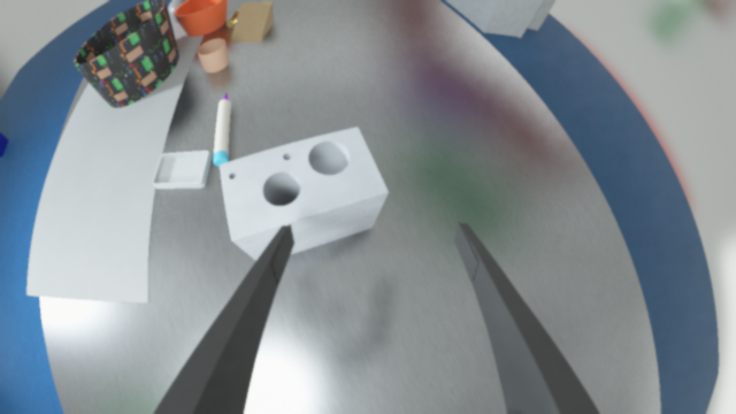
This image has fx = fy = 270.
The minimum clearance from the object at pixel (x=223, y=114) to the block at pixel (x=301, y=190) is 0.055 meters.
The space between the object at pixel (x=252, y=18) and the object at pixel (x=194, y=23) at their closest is 0.037 meters.
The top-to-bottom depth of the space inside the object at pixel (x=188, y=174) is 0.008 meters.
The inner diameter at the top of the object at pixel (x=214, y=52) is 0.041 meters.
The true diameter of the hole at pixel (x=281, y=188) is 0.026 meters.
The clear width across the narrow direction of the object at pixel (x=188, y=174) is 0.037 meters.
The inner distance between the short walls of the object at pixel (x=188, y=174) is 0.064 meters.
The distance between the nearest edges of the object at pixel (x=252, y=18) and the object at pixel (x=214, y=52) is 0.040 meters.
